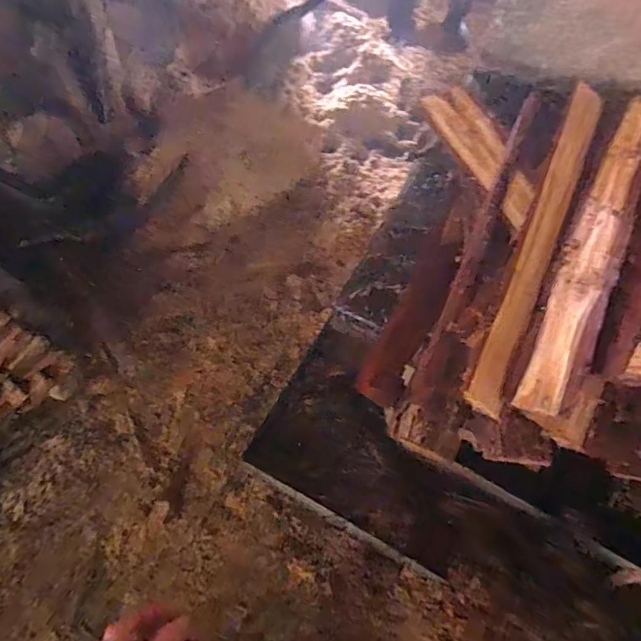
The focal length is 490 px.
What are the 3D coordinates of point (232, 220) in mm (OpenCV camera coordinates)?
(-348, -394, 1832)

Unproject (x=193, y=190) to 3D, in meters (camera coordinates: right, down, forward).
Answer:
(-0.516, -0.528, 1.883)

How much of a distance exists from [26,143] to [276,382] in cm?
122.9

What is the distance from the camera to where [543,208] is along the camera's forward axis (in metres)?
0.594

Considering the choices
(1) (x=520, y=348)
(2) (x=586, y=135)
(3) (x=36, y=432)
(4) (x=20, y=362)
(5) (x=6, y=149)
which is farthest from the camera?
(5) (x=6, y=149)

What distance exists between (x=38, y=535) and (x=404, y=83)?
212.2 cm

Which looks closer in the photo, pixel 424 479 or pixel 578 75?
pixel 578 75

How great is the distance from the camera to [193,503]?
4.300 feet

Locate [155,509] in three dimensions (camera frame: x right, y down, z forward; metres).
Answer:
(-0.453, 0.507, 1.324)

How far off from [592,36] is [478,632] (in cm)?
120.4

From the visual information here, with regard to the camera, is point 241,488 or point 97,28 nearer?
point 241,488

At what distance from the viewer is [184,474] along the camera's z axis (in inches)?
53.79

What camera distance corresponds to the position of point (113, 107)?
5.703ft

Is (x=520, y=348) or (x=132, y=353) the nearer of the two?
(x=520, y=348)

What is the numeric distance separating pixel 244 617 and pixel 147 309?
910mm

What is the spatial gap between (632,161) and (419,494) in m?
0.943

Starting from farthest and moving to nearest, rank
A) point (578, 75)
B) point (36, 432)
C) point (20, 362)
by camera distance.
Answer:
1. point (36, 432)
2. point (20, 362)
3. point (578, 75)

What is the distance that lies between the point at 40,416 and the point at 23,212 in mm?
821

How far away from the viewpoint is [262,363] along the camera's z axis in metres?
1.510

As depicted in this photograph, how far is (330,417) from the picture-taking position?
4.568 ft

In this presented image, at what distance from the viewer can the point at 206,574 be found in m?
1.264

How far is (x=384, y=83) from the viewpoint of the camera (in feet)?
6.709

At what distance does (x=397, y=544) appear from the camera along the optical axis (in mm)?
1271
